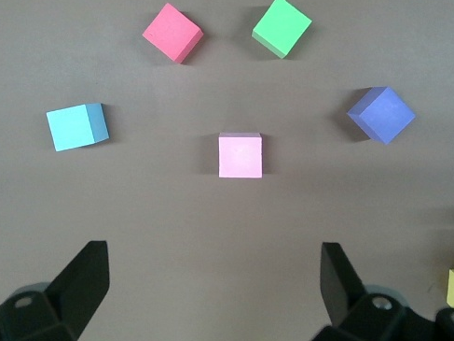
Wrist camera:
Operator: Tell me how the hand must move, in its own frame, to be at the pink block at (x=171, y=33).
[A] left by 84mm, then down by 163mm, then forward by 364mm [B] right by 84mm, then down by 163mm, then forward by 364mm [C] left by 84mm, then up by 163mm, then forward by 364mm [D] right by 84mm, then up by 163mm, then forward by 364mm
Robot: C
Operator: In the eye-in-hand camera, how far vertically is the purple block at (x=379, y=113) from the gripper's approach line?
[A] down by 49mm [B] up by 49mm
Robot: B
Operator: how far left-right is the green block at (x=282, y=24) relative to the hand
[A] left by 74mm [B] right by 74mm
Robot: B
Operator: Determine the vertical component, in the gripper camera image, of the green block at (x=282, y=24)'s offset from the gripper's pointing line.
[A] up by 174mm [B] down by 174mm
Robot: A
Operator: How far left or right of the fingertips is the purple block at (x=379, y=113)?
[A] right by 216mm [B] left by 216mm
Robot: A
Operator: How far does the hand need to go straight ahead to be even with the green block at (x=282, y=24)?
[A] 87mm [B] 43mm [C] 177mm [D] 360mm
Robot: D
